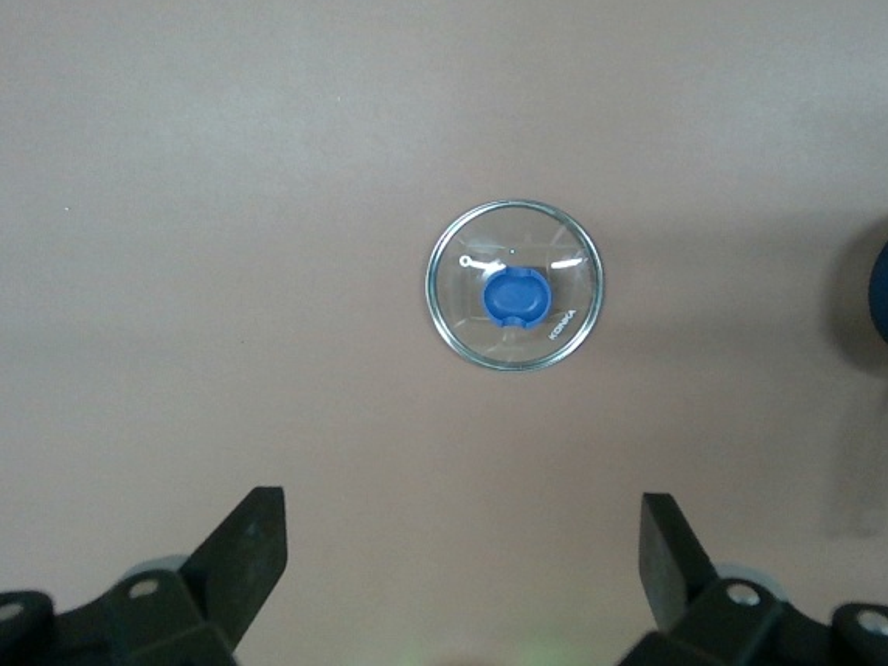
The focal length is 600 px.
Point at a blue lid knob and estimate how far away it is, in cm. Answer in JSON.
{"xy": [516, 292], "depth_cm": 53.0}
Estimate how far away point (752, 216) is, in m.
0.58
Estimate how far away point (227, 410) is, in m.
0.62
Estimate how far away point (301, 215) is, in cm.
57.9
